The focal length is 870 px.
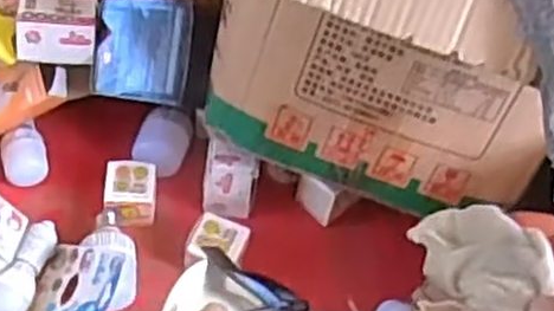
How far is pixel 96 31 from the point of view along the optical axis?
943mm

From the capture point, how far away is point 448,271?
362 mm

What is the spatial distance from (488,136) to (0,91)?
0.52 metres

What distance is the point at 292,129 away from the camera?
84.0 centimetres

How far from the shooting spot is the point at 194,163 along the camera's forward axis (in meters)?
1.02

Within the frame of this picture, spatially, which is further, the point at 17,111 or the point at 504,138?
the point at 17,111

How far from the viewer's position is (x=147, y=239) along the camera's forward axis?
0.96 metres

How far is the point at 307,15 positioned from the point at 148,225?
33.6 centimetres

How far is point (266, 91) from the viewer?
0.82m

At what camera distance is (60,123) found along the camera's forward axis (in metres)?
1.00

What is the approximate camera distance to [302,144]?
0.85 m

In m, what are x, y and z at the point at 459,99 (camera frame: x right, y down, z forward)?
(0.162, -0.050, 0.776)

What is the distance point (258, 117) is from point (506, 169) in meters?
0.24

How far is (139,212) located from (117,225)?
27 millimetres

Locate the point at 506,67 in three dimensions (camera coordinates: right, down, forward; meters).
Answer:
(0.176, -0.068, 0.674)

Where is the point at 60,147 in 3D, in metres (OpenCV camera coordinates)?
(-0.250, -0.010, 0.992)

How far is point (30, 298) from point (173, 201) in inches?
7.92

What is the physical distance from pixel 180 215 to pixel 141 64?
0.18 metres

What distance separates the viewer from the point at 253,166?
93.6 cm
